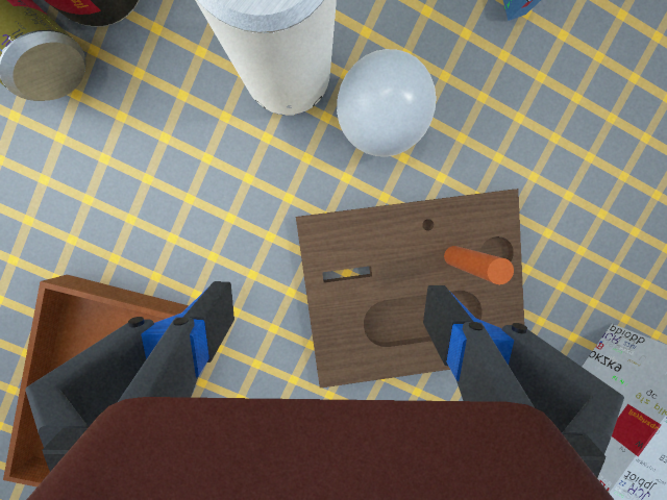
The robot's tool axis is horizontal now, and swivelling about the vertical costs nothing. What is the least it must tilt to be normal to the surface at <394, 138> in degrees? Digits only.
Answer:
38
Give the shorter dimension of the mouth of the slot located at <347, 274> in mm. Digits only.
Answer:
9
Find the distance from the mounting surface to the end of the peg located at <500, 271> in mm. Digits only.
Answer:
66
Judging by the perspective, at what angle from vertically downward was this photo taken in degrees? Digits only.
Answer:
8
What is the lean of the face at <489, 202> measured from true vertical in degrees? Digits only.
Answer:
90
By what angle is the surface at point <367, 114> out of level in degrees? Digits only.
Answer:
39
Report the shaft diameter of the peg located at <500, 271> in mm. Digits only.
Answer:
16
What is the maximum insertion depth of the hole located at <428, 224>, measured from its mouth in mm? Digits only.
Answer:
6
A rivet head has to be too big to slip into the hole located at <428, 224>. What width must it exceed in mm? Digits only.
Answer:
9
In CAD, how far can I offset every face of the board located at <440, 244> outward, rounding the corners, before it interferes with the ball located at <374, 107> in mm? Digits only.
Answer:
38
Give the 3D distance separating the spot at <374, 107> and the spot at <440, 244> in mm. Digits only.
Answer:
121
